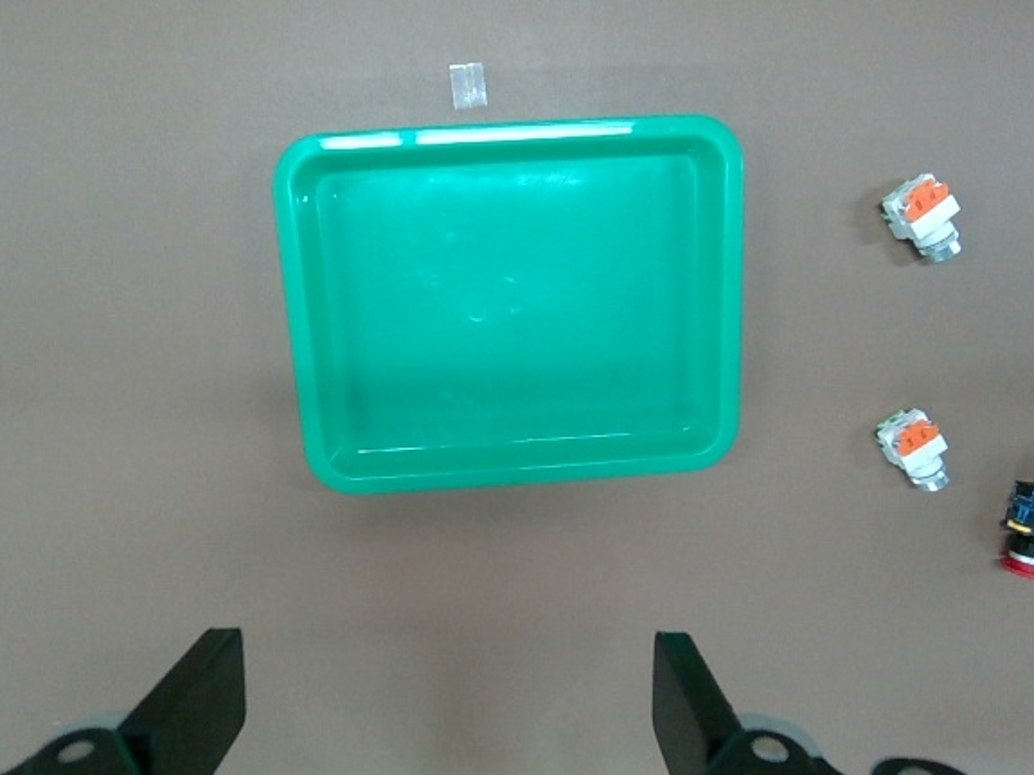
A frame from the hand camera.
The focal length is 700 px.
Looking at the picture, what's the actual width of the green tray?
About 32.8 cm
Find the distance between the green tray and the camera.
About 49.5 cm
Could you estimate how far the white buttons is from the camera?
About 54.8 cm
